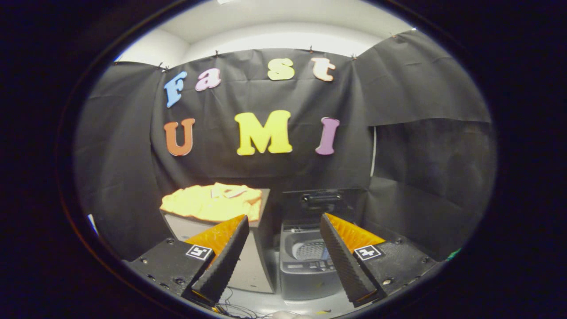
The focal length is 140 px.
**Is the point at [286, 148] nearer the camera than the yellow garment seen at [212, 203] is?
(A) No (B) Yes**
A

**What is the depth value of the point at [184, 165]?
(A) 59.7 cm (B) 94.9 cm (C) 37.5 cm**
B

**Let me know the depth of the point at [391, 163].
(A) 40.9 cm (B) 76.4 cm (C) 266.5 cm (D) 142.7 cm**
B

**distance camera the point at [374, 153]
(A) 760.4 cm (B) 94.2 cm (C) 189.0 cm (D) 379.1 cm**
B

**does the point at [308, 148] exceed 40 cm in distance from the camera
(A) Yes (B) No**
A

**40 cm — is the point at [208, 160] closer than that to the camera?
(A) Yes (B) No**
B

